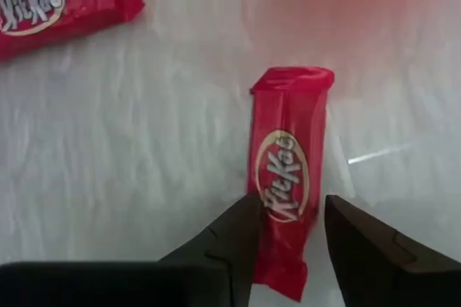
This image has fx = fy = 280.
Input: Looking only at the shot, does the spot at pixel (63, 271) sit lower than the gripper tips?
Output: yes
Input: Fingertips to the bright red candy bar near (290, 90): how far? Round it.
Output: 5 centimetres
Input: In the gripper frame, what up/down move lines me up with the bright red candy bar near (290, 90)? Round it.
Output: up 4 centimetres
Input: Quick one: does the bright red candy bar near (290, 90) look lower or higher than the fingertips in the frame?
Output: higher
